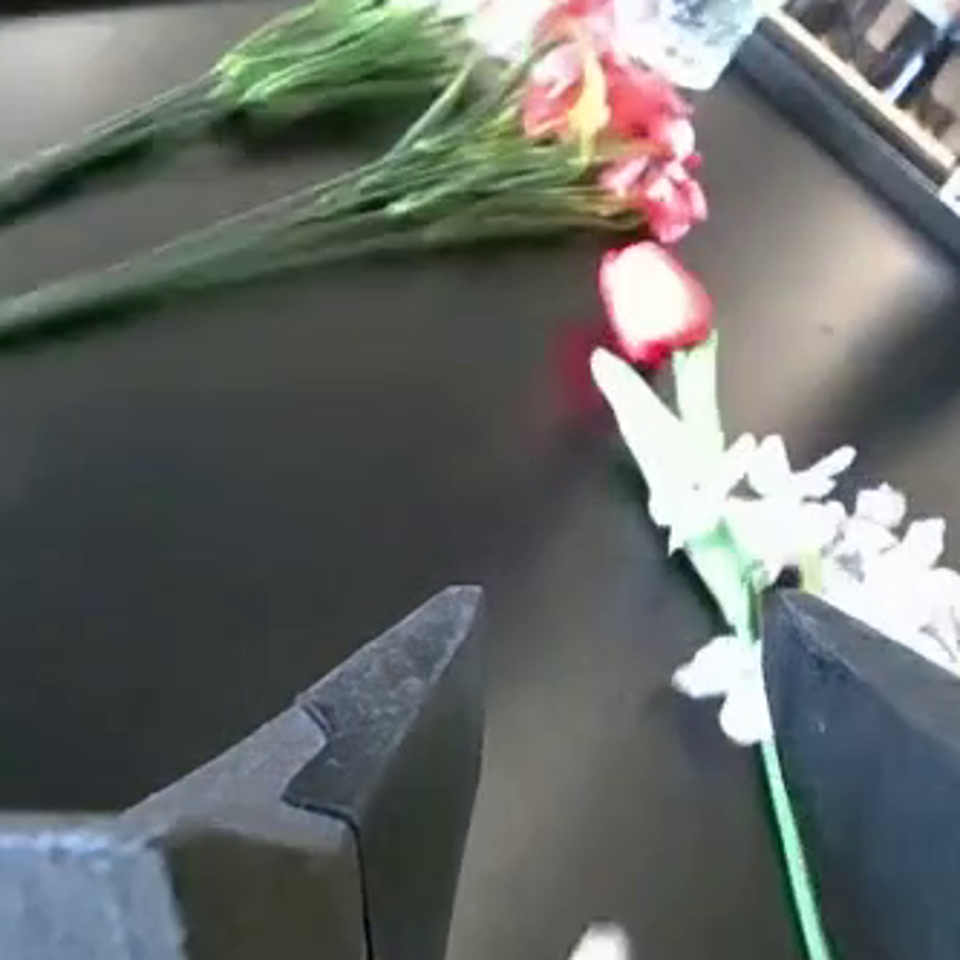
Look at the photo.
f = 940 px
Does the red tulip near (655, 298) fit in 2 cm of space side to side? Reply YES or NO.
Answer: NO
Checking: how far is the bloom near (722, 673) from the red tulip near (655, 298)? Report lengths in cm.
Answer: 14.0
Can you tell how far the red tulip near (655, 298) is from the camera? Report lengths in cm.
Answer: 33.9
How far does the bloom near (722, 673) lie from the point of view of this shot? Report lengths in cm.
Answer: 27.1
